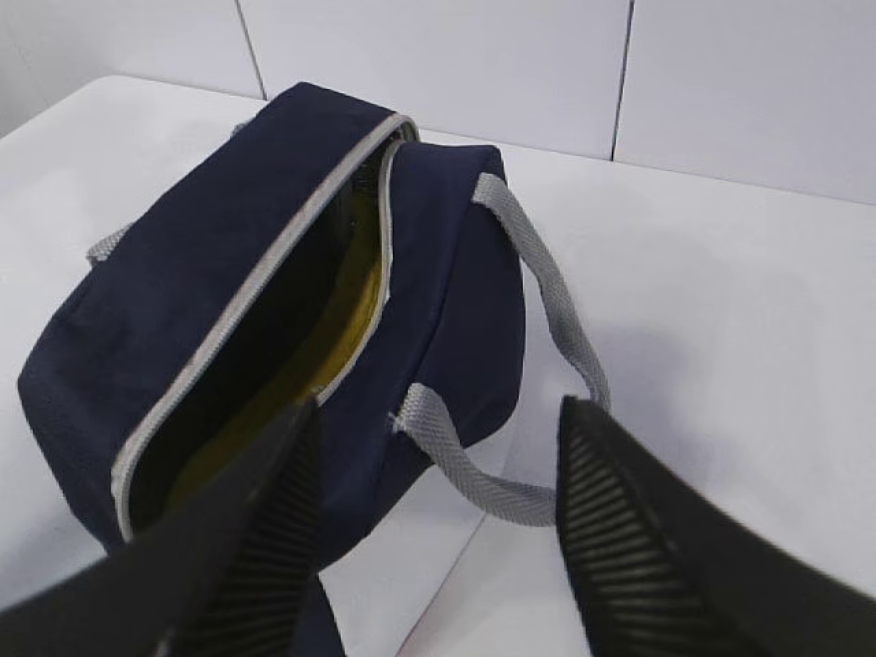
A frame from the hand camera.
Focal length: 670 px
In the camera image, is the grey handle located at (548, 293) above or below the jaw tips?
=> Above
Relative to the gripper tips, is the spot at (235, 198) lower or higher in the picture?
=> Higher
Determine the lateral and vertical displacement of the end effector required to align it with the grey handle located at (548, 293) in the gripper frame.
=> Right 5.6 centimetres, down 5.2 centimetres
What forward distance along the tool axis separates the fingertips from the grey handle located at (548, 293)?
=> About 18.5 centimetres
